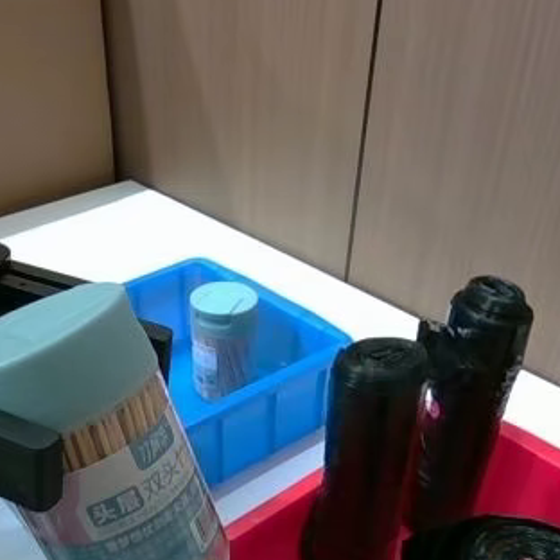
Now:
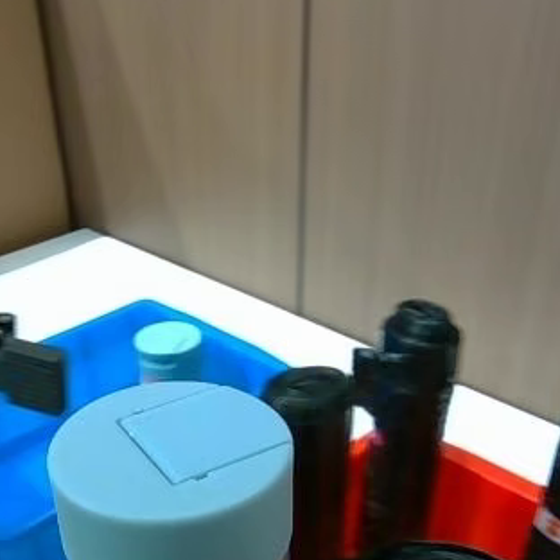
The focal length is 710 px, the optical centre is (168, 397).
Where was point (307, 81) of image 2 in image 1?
[378, 43]
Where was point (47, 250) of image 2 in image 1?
[93, 201]
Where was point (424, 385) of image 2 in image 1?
[491, 361]
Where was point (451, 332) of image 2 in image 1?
[525, 311]
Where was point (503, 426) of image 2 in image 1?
[549, 406]
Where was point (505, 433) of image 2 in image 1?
[551, 413]
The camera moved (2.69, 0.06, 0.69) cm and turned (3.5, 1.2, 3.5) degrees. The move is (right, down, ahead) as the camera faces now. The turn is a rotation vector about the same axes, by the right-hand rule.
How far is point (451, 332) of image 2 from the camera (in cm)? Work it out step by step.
In image 1: (525, 311)
Lens distortion: small
With the camera's turn undone = (525, 311) rotated by (-3.5, -1.2, -3.5) degrees = (500, 335)
Shift in x = 500 − 451 = 49 px
Pixels from centre = 500 − 168 = 332 px
Depth = (focal length × move right − pixels from centre × move ahead) / shift = (710 × 2.69 − 332 × 0.69) / 49 = (1909.9 − 229.08) / 49 = 1680.82 / 49 = 34.3 cm
